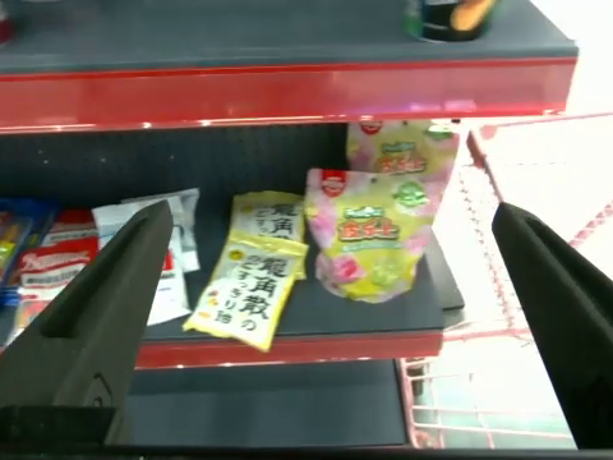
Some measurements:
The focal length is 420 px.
Find the distance between the spot at (264, 399) and the camera.
[1] 500 mm [2] 1726 mm [3] 269 mm [4] 929 mm

[4]

Find the distance between the spot at (528, 409) and the camera.
[1] 718 mm [2] 1005 mm

[2]

Find the distance between the spot at (326, 180) and the camera.
[1] 562 mm [2] 1205 mm

[1]

Find the distance between the spot at (207, 199) and the camera.
[1] 790 mm [2] 1324 mm

[1]

Find the distance between the spot at (284, 215) and the camera.
[1] 736 mm [2] 1443 mm

[1]

Find the distance between the spot at (432, 309) and the camera.
[1] 640 mm [2] 378 mm

[1]

How long would a straight line from the spot at (326, 180) to the spot at (284, 215) be?
[1] 190 mm [2] 333 mm

[1]

Say how far the spot at (207, 199) is from the spot at (432, 309).
[1] 302 mm [2] 440 mm

[2]

